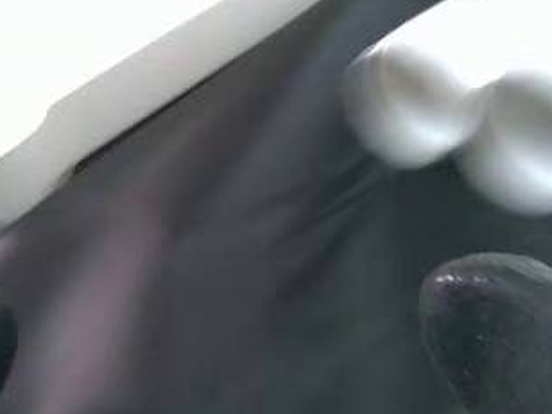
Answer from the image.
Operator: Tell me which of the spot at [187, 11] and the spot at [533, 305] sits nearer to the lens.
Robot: The spot at [533, 305].
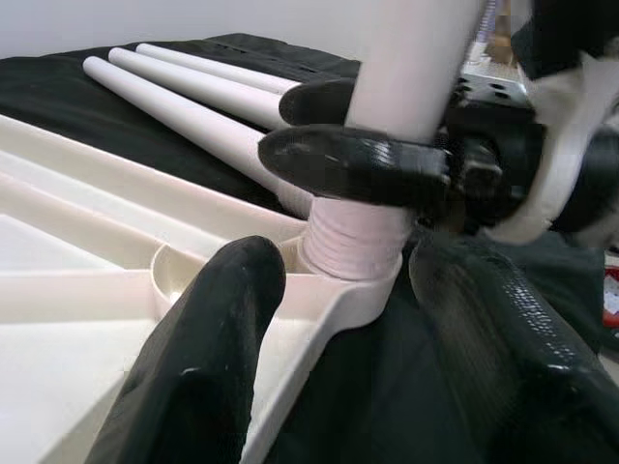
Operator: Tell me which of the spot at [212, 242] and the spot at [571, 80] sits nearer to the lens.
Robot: The spot at [571, 80].
